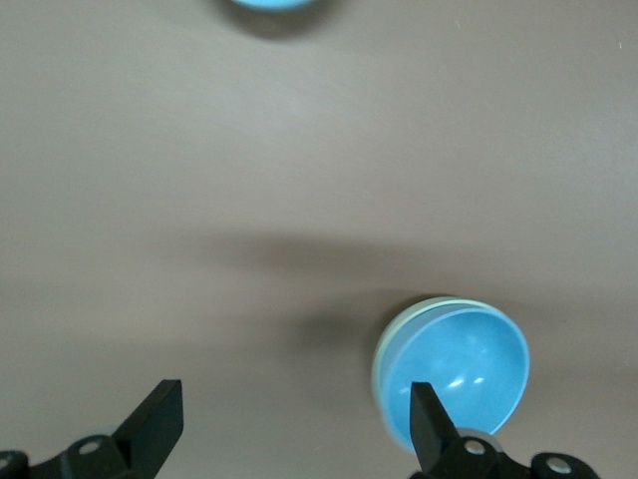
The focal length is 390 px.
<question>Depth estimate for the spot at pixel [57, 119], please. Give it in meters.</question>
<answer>0.318 m</answer>
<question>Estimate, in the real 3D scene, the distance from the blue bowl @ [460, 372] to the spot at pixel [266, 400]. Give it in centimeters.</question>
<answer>18.9 cm</answer>
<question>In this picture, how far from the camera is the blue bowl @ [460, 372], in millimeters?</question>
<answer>360 mm</answer>
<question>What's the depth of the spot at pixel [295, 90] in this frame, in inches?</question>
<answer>12.8 in</answer>
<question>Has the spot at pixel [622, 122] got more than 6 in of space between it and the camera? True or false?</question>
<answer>true</answer>
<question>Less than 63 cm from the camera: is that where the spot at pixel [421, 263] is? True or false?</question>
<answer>true</answer>
